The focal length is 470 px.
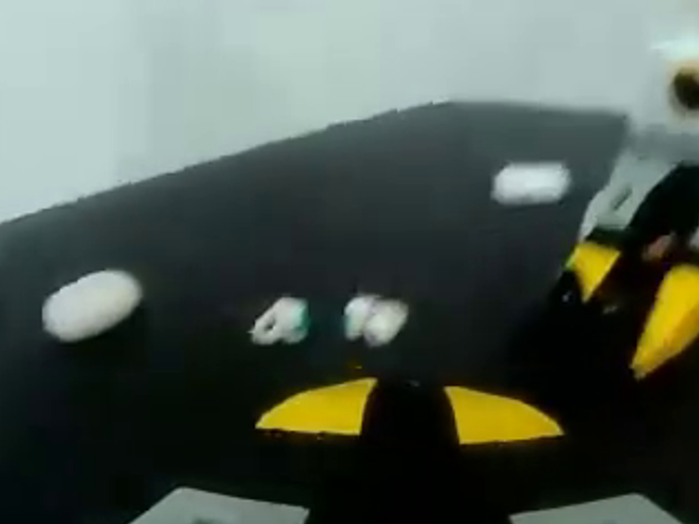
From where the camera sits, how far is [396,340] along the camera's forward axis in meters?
0.225

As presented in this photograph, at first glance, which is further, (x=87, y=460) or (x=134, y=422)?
(x=134, y=422)

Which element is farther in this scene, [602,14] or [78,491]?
[602,14]

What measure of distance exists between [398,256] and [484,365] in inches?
4.79

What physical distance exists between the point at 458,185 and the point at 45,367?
0.356 meters

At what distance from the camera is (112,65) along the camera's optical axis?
52.9 cm

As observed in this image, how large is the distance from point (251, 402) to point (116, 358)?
0.294 feet

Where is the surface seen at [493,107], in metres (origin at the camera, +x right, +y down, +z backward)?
(0.255, -0.270, -0.773)

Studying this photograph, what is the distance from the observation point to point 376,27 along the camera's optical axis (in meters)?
0.744

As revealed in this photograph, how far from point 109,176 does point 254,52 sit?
0.280 m

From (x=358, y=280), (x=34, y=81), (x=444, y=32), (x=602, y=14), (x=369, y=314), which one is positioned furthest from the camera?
(x=444, y=32)

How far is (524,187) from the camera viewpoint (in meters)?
0.350

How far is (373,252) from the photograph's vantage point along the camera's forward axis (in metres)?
0.315

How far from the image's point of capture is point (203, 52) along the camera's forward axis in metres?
0.598

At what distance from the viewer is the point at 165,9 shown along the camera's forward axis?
541 millimetres

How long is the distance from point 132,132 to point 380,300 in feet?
1.602

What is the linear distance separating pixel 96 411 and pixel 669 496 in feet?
0.754

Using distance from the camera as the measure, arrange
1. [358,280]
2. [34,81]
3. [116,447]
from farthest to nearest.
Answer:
[34,81]
[358,280]
[116,447]

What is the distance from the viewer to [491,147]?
1.698 ft

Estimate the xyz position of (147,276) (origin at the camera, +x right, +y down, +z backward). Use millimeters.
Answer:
(-145, 15, -317)

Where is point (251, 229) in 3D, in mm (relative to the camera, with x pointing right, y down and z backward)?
(-80, -24, -379)

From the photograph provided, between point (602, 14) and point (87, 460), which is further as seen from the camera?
point (602, 14)

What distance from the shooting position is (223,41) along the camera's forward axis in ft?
1.992
